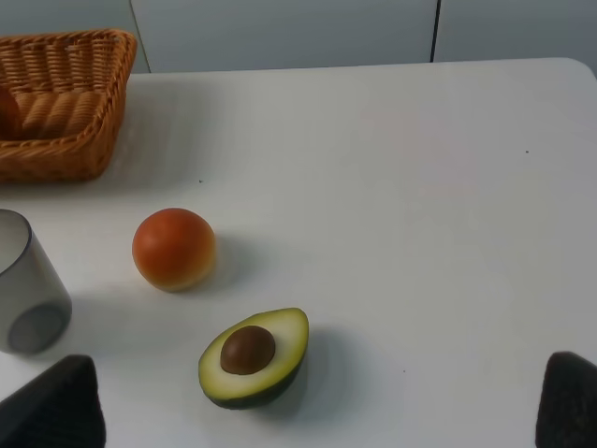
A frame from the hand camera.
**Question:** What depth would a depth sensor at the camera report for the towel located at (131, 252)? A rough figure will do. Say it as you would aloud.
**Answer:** Towel not visible.

**Question:** Pixel (407, 347) — depth? A rough figure will do. Say it as you would aloud.
**Answer:** Forty-two centimetres.

**Question:** Find an apple and give the pixel.
**Answer:** (7, 112)

